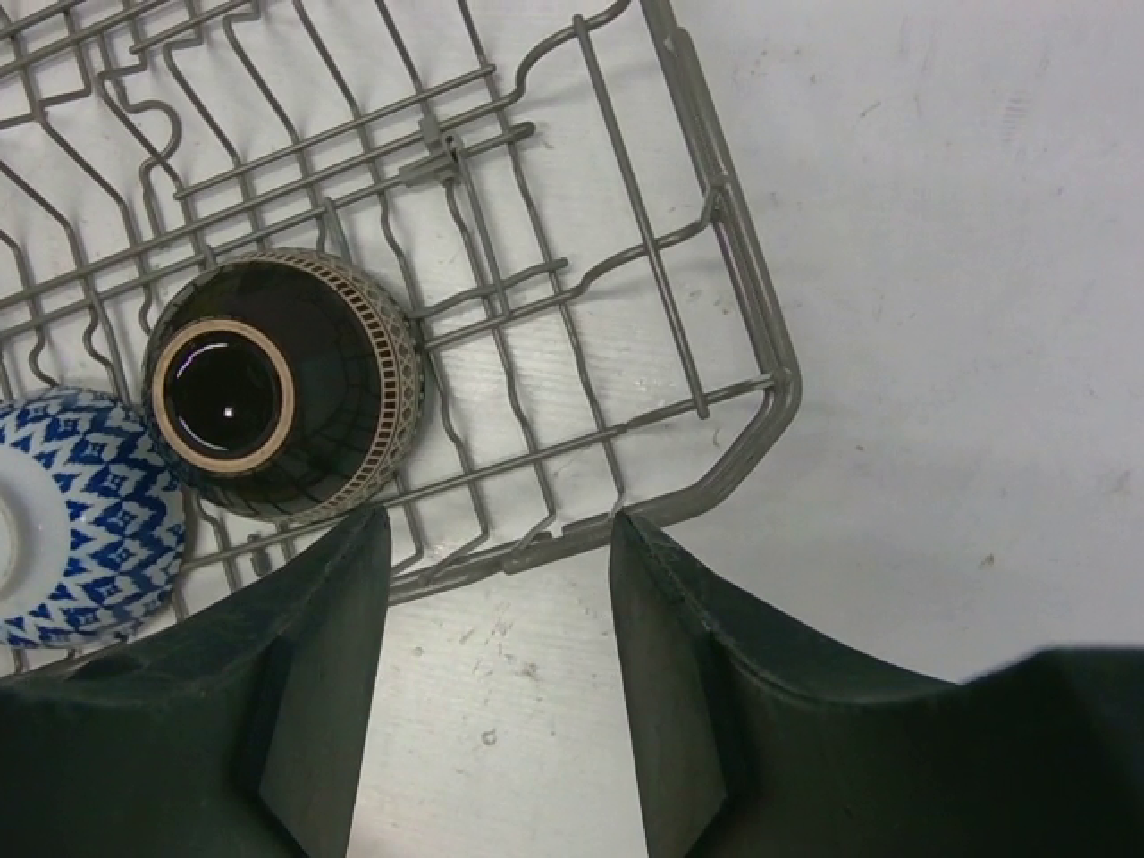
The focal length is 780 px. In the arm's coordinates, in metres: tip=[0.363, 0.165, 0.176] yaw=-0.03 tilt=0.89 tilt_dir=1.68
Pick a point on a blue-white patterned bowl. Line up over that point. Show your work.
Blue-white patterned bowl: at (47, 528)
Where the gripper would land: (574, 473)
Offset right in the image ≈ -0.194 m
Offset up in the image ≈ -0.020 m
Image right, in the arm's axes = (cos(yaw), sin(yaw)) = (cos(-0.03), sin(-0.03)) = (1.000, -0.030)
Image up, in the arm's axes = (-sin(yaw), cos(yaw)) = (0.030, 1.000)
Move = offset right * image right + offset up * image up = -0.194 * (1.000, -0.030) + (-0.020) * (0.030, 1.000) = (-0.195, -0.014) m
Target = tip + move = (0.363, 0.165) + (-0.195, -0.014) = (0.168, 0.151) m
Length of the move = sqrt((-0.195)^2 + (-0.014)^2) = 0.196 m
Lined up already (within 0.02 m)? 0.196 >= 0.02, so no
